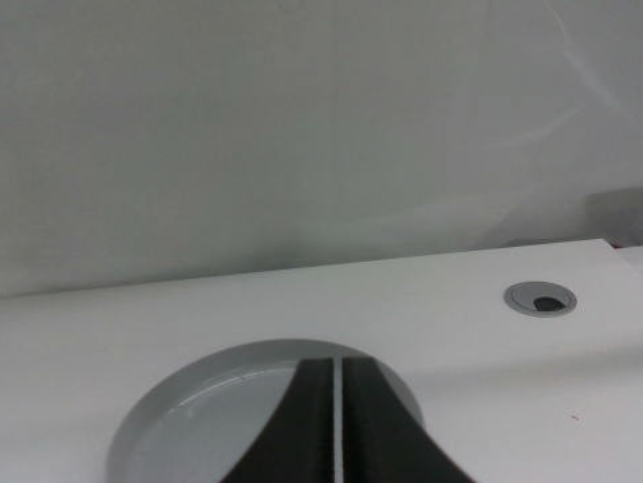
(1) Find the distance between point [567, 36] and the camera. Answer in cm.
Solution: Roughly 58.9 cm
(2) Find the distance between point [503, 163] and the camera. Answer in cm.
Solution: Roughly 63.0 cm
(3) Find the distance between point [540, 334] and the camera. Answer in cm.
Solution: Roughly 46.8 cm
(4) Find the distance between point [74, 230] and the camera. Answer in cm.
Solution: Roughly 57.9 cm
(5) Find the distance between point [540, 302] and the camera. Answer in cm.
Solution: Roughly 51.4 cm
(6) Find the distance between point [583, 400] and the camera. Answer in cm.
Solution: Roughly 39.5 cm
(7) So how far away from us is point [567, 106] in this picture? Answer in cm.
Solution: Roughly 61.9 cm
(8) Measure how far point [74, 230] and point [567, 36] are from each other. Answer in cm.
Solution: Roughly 50.8 cm
